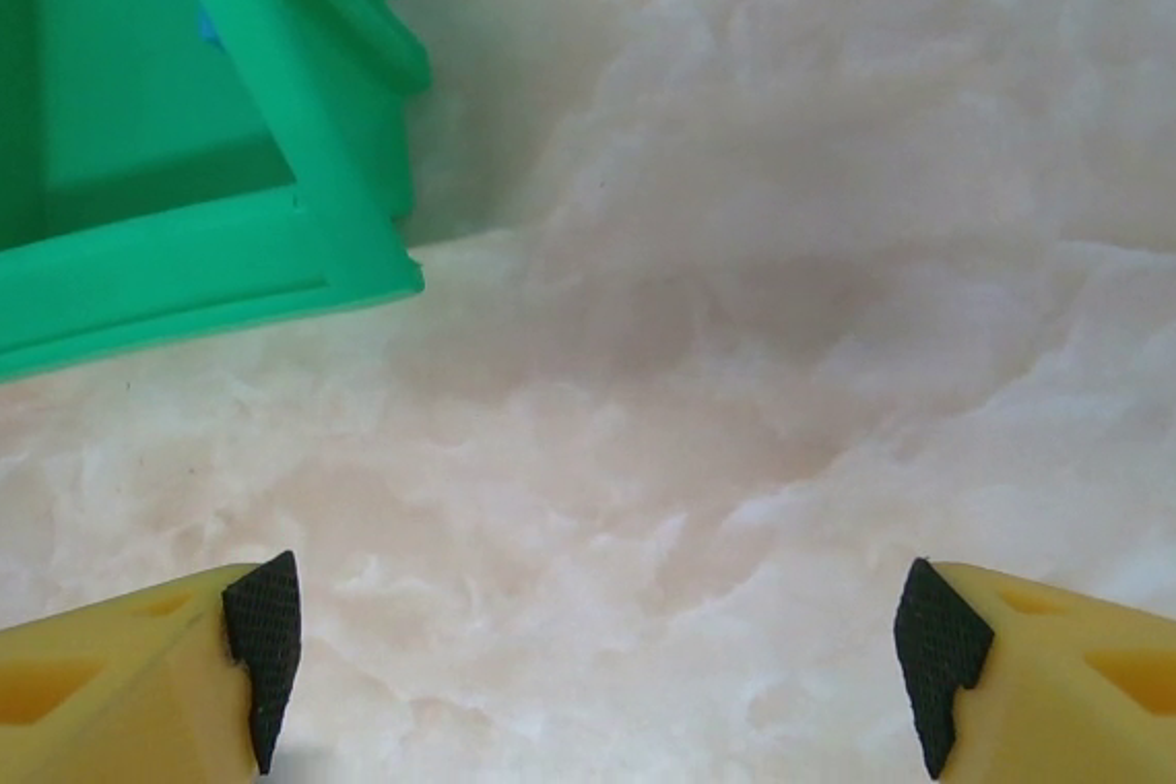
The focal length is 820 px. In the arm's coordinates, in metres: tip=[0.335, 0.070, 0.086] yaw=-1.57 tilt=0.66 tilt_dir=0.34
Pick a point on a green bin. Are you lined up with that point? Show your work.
Green bin: pixel (174, 62)
Where the gripper would land, going straight down: (685, 528)
Offset right in the picture ≈ -0.128 m
Offset up in the picture ≈ 0.114 m
Picture right, in the arm's axes = (cos(yaw), sin(yaw)) = (cos(-1.57), sin(-1.57)) = (0.001, -1.000)
Picture up, in the arm's axes = (-sin(yaw), cos(yaw)) = (1.000, 0.001)
Move = offset right · picture right + offset up · picture up = -0.128 · (0.001, -1.000) + 0.114 · (1.000, 0.001) = (0.114, 0.128) m
Goal = tip + move = (0.335, 0.070) + (0.114, 0.128) = (0.449, 0.198) m
Distance to move = √(0.114² + 0.128²) = 0.171 m
Lined up (within 0.02 m)? 0.171 ≥ 0.02, so no
